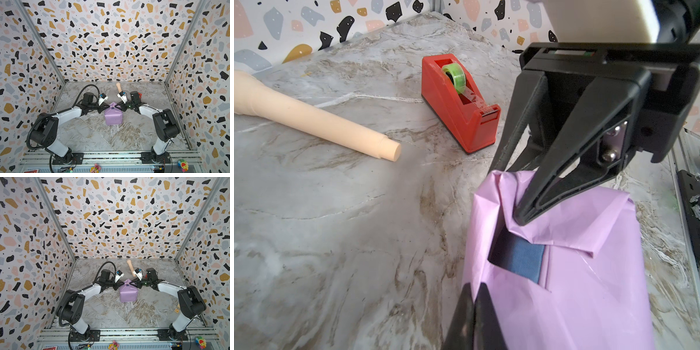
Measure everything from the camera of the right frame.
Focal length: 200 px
How far do the fingertips need to slide left or right to match up with the mic at (307, 112)? Reply in plain English. Roughly 0.209m to the left.
what is distance of the mic at (307, 112) to the camera
Reply in plain English. 0.244m, roughly.
In the eye-in-hand camera, how far vertically is the mic at (307, 112) from the gripper's approach line? Reply in plain English. A correction of 0.055m up.
